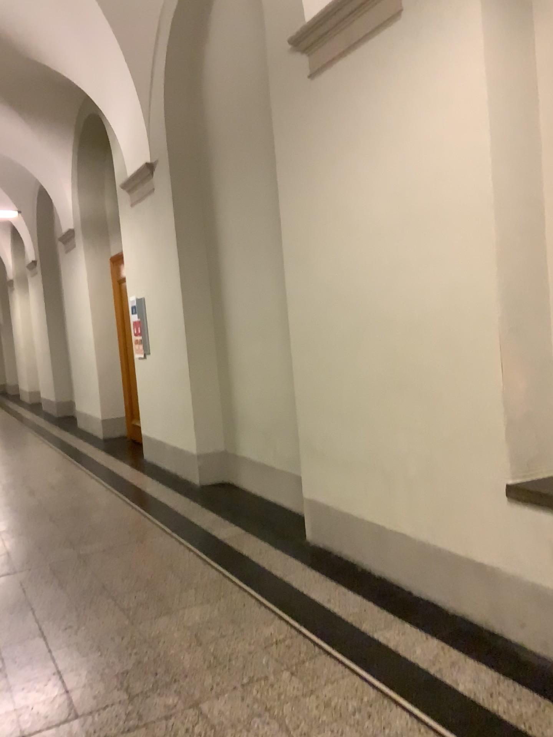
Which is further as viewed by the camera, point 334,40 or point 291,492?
point 291,492

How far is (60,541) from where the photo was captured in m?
4.36

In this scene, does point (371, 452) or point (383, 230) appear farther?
point (371, 452)

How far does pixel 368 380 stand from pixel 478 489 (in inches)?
33.5

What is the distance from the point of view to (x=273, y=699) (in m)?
2.34

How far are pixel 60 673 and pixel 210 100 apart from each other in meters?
4.12

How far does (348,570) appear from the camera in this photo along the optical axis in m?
3.49

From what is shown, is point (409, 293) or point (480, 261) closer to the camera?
point (480, 261)

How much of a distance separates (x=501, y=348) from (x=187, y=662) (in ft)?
6.21

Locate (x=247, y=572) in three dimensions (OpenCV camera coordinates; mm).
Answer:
(-160, 1234, 3572)

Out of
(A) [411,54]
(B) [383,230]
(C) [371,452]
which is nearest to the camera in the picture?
(A) [411,54]

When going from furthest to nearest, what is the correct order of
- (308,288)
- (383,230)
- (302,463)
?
(302,463), (308,288), (383,230)

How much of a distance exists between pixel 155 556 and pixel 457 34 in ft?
10.9

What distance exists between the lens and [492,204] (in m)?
2.53

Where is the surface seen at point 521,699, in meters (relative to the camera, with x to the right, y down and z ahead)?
(0.89, 1.22, 2.22)

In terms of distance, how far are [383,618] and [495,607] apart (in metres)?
0.52

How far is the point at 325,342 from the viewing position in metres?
3.62

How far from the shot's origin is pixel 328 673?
249 centimetres

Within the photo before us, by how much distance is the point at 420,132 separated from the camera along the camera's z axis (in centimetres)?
279

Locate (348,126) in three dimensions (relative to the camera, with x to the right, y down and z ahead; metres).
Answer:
(0.38, -1.23, 3.23)

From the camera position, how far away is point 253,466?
16.3 ft

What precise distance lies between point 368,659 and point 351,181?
2.30 meters

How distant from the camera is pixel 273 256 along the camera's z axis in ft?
15.1
